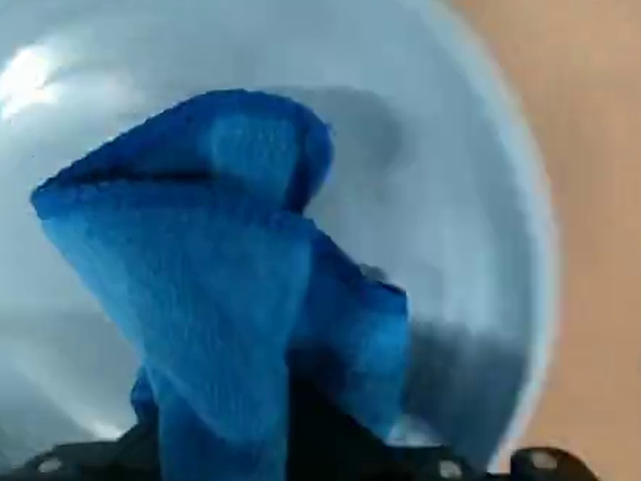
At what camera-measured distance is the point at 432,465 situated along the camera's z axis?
102mm

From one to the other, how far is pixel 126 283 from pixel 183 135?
36 millimetres

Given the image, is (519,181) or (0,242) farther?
(0,242)

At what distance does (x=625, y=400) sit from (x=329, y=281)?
0.096 m

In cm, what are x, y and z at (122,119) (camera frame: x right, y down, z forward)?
(-5.0, -3.1, 13.9)

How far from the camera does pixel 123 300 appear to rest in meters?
0.109

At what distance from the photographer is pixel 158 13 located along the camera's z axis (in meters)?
0.127

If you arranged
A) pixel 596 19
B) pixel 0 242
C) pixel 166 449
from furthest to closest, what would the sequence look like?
pixel 0 242 → pixel 596 19 → pixel 166 449

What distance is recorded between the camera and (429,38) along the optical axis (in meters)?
0.113

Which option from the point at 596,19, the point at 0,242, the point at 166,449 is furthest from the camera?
the point at 0,242

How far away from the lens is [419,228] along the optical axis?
0.468ft

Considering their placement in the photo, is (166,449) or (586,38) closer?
(166,449)

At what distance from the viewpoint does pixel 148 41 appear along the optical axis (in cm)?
13.1

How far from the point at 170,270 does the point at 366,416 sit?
2.73 inches

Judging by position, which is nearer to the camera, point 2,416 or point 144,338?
point 144,338

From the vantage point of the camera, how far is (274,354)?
0.116 m

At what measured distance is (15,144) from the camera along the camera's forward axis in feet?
0.469

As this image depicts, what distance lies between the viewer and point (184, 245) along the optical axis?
108mm

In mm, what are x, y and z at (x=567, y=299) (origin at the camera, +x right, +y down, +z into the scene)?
(67, 16, 156)

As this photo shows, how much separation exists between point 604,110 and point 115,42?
0.120 m

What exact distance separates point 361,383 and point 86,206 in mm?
80

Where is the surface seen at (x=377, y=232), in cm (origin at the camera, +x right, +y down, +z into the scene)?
(1.5, -0.2, 14.7)

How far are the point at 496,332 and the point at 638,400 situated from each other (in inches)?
2.29
